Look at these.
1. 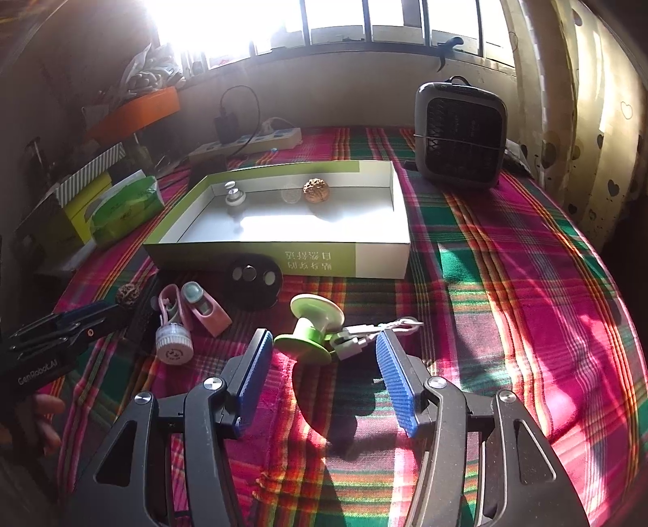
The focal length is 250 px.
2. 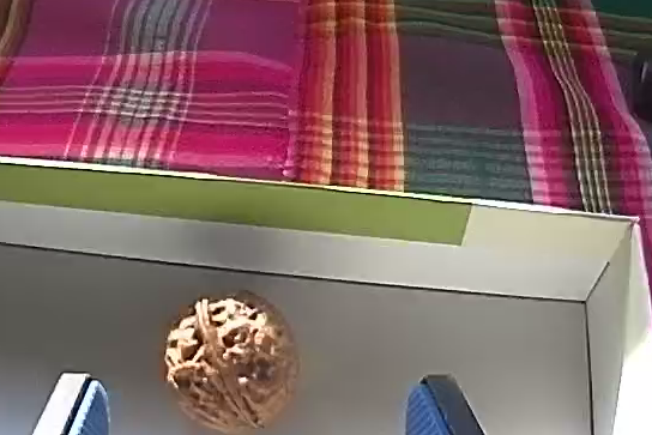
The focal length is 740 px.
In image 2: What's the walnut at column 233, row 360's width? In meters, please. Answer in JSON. {"answer_m": 0.027}
